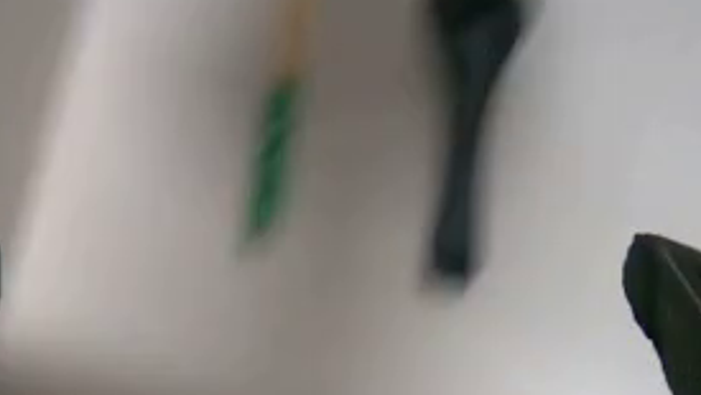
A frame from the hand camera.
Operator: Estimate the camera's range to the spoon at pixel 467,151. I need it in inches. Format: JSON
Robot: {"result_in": 14.9}
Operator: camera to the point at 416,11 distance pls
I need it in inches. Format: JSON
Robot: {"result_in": 15.4}
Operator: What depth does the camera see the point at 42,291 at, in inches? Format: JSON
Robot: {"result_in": 14.1}
